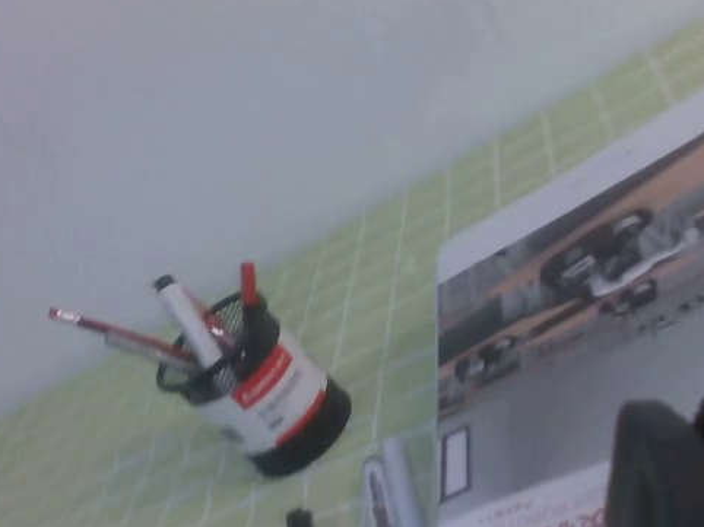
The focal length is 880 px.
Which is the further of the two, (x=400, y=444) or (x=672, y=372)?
(x=400, y=444)

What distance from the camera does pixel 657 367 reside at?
13.62 inches

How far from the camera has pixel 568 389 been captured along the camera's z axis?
14.51 inches

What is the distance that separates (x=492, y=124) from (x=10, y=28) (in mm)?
432

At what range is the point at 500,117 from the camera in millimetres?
768

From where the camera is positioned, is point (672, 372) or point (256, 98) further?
point (256, 98)

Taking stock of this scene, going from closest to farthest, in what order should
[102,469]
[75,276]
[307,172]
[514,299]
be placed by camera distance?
[514,299] → [102,469] → [307,172] → [75,276]

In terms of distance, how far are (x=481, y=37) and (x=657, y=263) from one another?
38.7 cm

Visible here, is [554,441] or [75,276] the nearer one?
[554,441]

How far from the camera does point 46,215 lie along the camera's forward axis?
2.967 feet

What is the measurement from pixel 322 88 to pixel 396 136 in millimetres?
79

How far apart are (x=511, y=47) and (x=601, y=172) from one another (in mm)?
280

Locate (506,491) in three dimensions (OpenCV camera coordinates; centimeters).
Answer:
(6.1, 9.0, 34.6)

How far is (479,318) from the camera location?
17.77 inches

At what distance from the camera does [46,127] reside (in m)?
0.85

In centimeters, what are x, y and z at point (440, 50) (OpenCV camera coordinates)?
(7.3, -17.7, 74.4)

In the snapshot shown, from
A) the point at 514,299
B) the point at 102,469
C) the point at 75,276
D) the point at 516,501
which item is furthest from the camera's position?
the point at 75,276

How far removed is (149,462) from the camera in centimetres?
69.2

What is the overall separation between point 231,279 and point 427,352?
360 mm

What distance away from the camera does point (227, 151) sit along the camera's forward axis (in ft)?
2.73

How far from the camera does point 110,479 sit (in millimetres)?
711

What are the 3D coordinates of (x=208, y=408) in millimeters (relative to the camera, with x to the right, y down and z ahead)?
(-92, 92, 557)

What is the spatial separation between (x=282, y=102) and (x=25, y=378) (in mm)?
490
